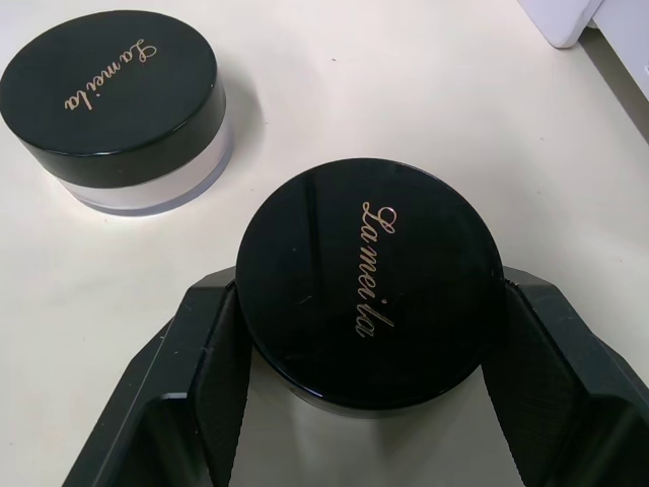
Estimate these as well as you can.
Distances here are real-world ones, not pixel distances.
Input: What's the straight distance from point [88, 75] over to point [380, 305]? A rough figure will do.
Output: 9 centimetres
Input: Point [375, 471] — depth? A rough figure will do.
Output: 8 centimetres
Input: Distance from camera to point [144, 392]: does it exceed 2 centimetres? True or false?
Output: true
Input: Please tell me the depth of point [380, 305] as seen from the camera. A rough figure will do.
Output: 7 centimetres
